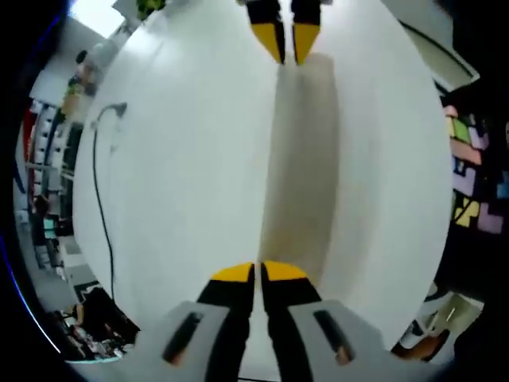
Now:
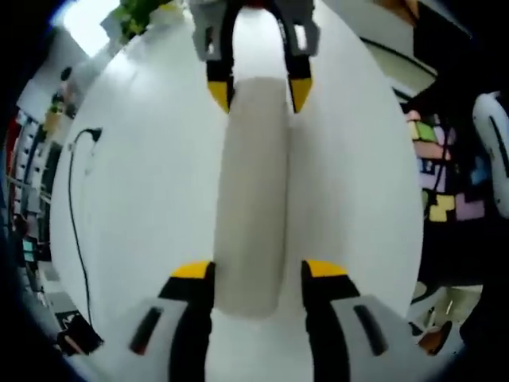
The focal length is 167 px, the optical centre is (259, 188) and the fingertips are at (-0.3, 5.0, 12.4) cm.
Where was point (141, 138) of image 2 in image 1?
[170, 112]
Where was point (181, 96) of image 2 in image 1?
[212, 67]
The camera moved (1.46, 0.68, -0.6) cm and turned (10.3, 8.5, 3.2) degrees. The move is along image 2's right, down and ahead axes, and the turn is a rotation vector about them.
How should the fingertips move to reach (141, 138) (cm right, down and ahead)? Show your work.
Same point in image 1: (170, 112)
Lens distortion: too large to triangulate
Depth ≈ 20.2 cm
Right of the camera ≈ -18.3 cm
Down from the camera ≈ -7.7 cm
From the fingertips = (right, down, depth) − fingertips = (-18.3, -7.7, 20.2) − (-0.3, 5.0, 12.4) = (-18.0, -12.7, 7.8) cm
Would closing now pinch that exact spot? no
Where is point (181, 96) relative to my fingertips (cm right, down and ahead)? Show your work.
Same point in image 1: (212, 67)
Lens distortion: too large to triangulate
Depth ≈ 20.8 cm
Right of the camera ≈ -12.0 cm
Down from the camera ≈ -14.2 cm
From the fingertips = (right, down, depth) − fingertips = (-12.0, -14.2, 20.8) − (-0.3, 5.0, 12.4) = (-11.7, -19.2, 8.4) cm
Would closing now pinch that exact spot? no
